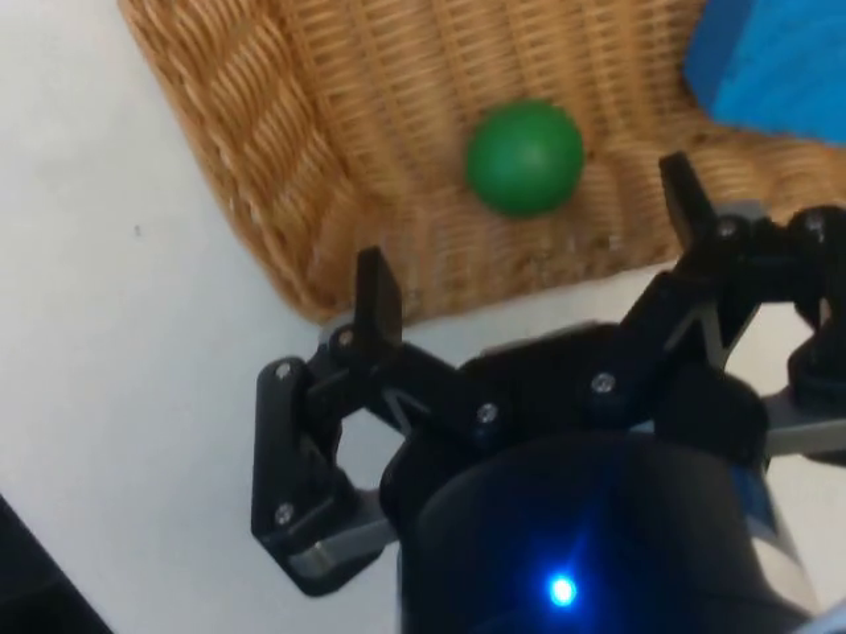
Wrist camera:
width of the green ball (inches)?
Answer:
1.7 in
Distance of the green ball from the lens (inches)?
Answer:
11.7 in
